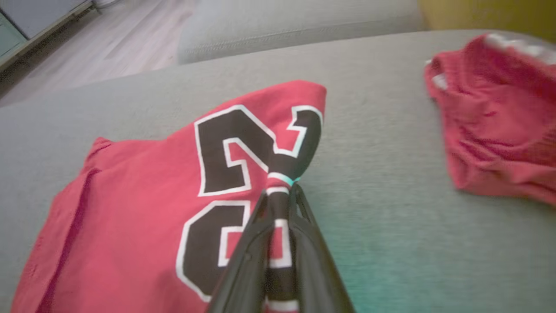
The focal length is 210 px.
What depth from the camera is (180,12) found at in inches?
65.90

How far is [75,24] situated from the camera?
6.985 feet

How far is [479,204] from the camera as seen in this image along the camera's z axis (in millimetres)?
135

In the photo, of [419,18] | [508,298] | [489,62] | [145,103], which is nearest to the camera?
[508,298]

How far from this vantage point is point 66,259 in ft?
0.45

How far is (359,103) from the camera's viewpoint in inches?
7.88

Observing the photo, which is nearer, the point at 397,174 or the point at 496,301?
the point at 496,301

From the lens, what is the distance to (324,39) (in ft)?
1.36

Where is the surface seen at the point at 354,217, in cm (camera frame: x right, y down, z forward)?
(5.0, 2.9, 14.1)

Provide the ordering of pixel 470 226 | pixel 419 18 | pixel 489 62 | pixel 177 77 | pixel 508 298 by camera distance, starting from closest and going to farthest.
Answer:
pixel 508 298, pixel 470 226, pixel 489 62, pixel 177 77, pixel 419 18

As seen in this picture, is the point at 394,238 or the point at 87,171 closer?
the point at 394,238

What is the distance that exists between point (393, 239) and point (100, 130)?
30.6 centimetres

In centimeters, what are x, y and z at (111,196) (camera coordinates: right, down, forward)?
(-11.8, 1.6, 14.9)

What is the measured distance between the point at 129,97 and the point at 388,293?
34.6 cm

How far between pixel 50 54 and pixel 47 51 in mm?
159

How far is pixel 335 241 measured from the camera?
0.14 m

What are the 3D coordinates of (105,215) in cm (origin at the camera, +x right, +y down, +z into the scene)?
(-12.0, 2.9, 14.5)

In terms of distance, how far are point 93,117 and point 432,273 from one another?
0.37 meters

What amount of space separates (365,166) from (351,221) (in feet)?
0.15

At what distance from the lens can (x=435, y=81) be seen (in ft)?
0.62

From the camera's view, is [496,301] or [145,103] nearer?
[496,301]

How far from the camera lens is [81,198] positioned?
0.16m

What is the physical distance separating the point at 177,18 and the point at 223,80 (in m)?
1.86
